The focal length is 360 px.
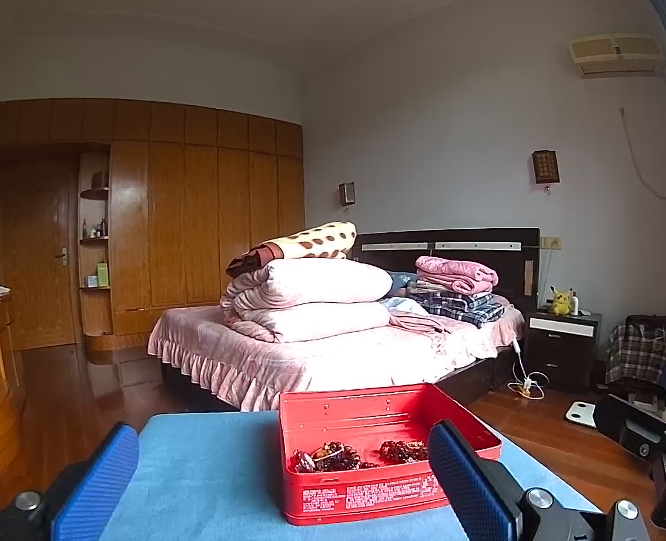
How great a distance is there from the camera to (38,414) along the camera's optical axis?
144.0cm

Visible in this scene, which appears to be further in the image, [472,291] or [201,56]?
[201,56]

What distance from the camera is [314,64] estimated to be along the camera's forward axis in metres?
4.13

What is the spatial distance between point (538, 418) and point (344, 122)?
3.41 metres

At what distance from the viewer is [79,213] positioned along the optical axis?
2.91 meters

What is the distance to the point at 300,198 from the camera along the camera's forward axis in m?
4.32

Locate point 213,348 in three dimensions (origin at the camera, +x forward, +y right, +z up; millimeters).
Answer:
(1557, -542, -351)

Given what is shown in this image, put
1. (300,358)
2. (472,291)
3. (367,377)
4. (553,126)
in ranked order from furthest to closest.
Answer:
(553,126) → (472,291) → (367,377) → (300,358)

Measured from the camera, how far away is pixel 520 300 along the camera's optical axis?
241.0cm

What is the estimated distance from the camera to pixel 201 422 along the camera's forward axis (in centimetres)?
53.2

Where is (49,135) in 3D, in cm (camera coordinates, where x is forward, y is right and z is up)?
(245.4, -256.2, 140.6)

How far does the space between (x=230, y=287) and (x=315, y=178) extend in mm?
2869

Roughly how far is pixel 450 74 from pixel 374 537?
3.42 metres

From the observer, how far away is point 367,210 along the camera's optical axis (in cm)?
362.6

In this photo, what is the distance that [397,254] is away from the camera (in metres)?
3.29

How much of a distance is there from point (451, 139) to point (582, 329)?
186.4 cm

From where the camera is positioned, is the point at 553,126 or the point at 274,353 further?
the point at 553,126

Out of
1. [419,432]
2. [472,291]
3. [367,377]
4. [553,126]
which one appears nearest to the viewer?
[419,432]

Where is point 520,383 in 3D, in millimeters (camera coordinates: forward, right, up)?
(2021, 1231, -672)

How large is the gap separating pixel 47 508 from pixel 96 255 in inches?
146.23

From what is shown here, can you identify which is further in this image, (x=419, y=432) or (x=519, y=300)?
(x=519, y=300)

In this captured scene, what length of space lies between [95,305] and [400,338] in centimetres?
298.6

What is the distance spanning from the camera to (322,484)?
30.0cm
